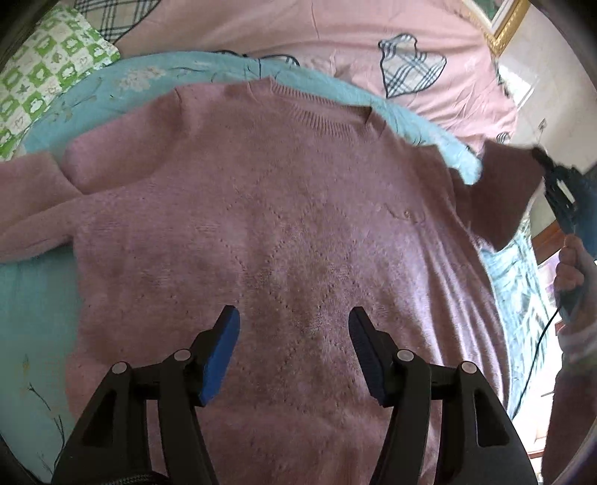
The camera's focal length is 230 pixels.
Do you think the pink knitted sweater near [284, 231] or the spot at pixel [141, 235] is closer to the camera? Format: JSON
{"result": "spot at pixel [141, 235]"}
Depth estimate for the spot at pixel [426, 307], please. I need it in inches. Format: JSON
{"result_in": 9.0}
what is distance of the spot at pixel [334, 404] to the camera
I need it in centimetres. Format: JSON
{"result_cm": 14.8}
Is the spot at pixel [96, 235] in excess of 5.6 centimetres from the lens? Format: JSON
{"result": true}
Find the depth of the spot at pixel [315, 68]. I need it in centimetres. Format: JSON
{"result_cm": 35.5}
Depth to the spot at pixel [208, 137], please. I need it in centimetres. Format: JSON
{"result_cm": 20.4}
